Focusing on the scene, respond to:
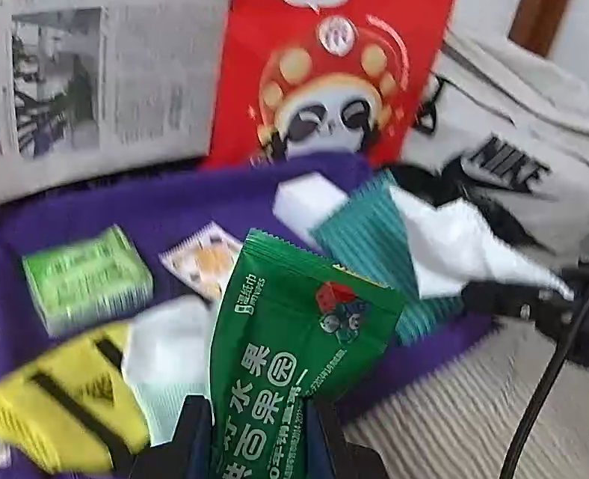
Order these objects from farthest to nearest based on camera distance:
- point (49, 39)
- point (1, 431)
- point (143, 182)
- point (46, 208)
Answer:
point (143, 182), point (46, 208), point (49, 39), point (1, 431)

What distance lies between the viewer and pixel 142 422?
185 mm

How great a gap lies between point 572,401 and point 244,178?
33.9 centimetres

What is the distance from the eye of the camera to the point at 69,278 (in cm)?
24.9

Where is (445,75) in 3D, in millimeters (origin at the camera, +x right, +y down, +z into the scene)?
(161, -175, 450)

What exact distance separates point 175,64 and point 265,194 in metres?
0.137

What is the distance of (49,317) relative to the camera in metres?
0.234

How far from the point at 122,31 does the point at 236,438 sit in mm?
271

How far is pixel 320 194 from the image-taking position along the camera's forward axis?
384 mm

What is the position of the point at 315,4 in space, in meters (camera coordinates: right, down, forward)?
(0.020, -0.191, 0.338)

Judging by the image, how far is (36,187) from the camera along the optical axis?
28.3cm

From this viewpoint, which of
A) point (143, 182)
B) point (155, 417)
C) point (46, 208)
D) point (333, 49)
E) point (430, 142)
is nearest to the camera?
point (155, 417)

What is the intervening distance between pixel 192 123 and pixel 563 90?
414 mm

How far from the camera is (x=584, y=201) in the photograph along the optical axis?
1.478 feet

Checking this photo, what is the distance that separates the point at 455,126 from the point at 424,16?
0.405 feet

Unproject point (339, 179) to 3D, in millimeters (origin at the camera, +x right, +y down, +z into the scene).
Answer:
(43, -56, 431)

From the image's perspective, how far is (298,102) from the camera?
15.18 inches

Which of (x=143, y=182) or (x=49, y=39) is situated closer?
(x=49, y=39)

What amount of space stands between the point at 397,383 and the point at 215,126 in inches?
9.49

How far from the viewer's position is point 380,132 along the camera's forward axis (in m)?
0.462

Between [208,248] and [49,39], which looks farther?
[208,248]

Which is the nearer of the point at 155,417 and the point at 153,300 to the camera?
the point at 155,417

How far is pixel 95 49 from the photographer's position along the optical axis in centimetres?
26.9
